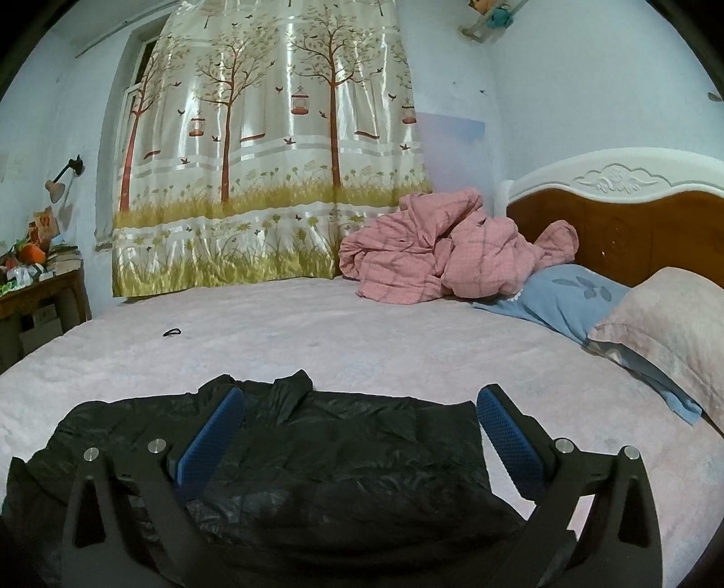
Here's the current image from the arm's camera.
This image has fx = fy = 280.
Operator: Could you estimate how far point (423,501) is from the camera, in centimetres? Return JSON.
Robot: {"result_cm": 19.0}
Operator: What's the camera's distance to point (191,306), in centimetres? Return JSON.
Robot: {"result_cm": 87.1}
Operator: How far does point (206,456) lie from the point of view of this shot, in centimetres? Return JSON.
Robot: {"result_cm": 7.0}
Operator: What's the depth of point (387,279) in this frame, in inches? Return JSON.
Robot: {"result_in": 36.3}
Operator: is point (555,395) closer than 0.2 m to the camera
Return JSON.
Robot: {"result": false}
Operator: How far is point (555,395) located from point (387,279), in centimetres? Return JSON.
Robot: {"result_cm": 66.7}
